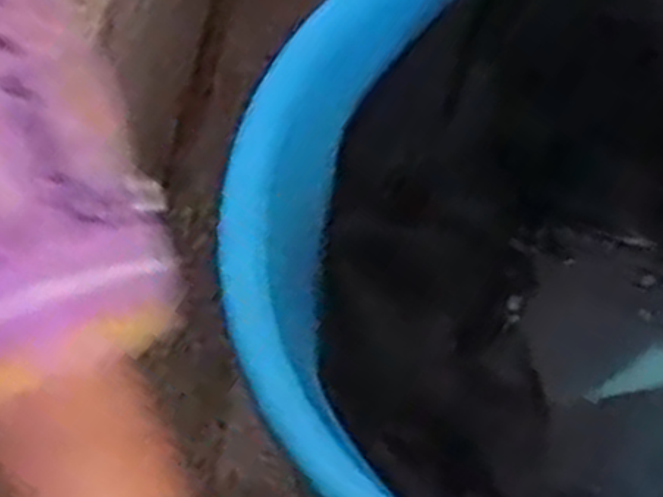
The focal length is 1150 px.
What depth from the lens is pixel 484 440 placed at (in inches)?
20.44

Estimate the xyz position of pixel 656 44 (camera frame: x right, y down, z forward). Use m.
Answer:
(0.155, -0.097, 0.546)

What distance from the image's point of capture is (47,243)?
0.922 feet

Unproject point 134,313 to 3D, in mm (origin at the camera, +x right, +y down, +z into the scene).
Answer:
(-50, 17, 298)

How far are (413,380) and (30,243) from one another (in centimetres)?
27.1

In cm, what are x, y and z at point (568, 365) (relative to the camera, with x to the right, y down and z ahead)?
(11.4, 5.6, 54.4)

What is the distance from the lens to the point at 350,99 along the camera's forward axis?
0.532 m

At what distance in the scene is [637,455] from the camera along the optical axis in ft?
1.730

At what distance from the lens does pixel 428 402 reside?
518 mm

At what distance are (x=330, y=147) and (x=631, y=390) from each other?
0.611 ft

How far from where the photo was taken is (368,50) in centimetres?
52.6

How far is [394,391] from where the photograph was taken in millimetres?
514

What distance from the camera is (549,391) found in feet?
1.765

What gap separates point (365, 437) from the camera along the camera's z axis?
1.600 feet
